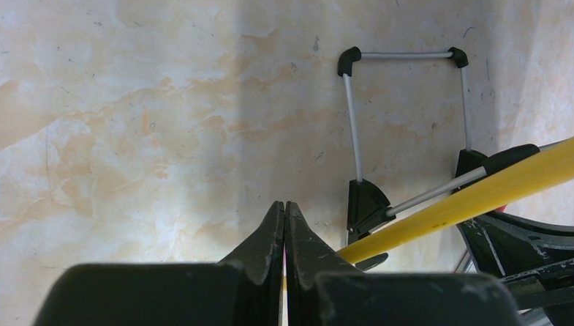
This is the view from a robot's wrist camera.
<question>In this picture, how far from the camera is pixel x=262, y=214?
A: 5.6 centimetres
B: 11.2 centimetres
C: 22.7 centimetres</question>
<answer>C</answer>
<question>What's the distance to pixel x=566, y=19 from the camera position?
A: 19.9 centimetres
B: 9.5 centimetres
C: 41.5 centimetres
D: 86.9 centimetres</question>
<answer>C</answer>
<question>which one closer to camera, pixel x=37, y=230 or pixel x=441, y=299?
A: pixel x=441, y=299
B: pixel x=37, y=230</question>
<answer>A</answer>
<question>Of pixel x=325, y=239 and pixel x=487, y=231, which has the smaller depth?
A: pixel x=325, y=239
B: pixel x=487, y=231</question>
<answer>A</answer>
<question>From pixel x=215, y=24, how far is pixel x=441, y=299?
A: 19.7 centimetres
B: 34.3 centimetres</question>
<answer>A</answer>
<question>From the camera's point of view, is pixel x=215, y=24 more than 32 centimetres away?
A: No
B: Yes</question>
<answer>A</answer>
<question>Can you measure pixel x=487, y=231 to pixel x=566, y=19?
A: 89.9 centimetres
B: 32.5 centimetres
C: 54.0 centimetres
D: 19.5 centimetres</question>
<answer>B</answer>
